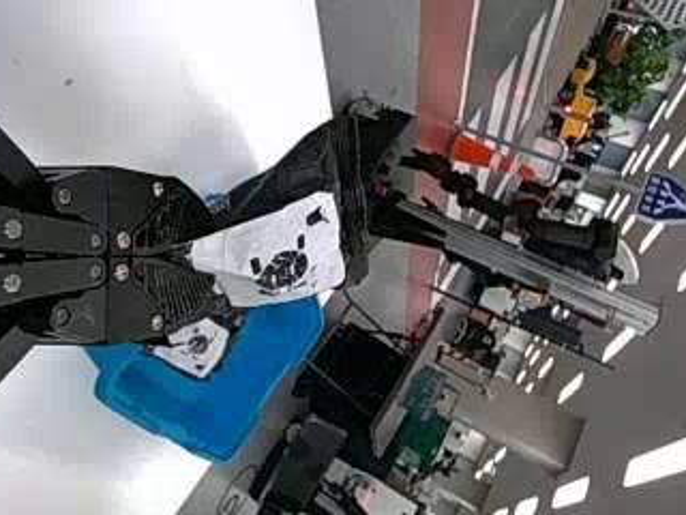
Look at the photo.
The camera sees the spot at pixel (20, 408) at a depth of 39.4 centimetres.
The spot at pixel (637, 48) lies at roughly 976.2 centimetres from the camera.
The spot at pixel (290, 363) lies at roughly 67.0 centimetres from the camera.
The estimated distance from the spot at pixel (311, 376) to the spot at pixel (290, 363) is 234.8 centimetres.
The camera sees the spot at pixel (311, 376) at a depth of 293.7 centimetres.
